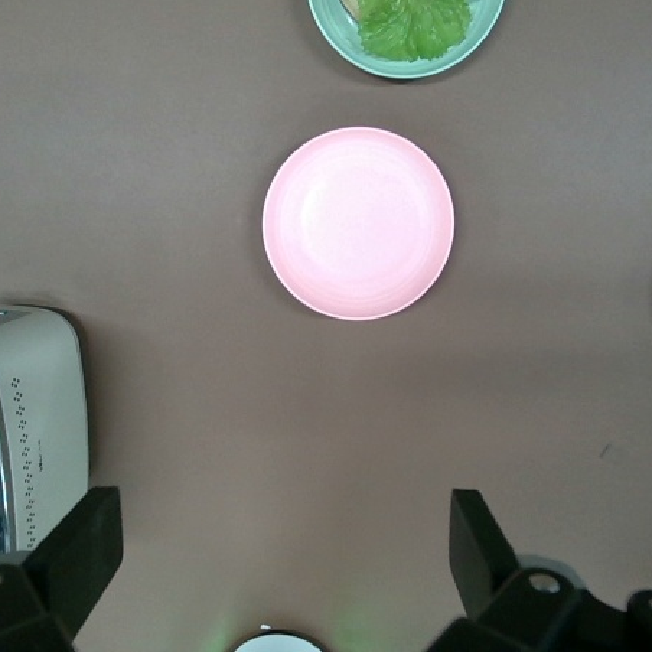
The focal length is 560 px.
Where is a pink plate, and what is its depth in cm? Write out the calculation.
Position in the image: (359, 208)
Edge pixels: (358, 127), (358, 319)
Size in pixels = 319 - 127 = 192 px
True size: about 20.1 cm
Distance = focal length * true size / size in pixels = 560 * 20.1 / 192 = 58.6 cm
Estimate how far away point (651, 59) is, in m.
0.57
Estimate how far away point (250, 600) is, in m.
0.69
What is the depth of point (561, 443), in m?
0.65
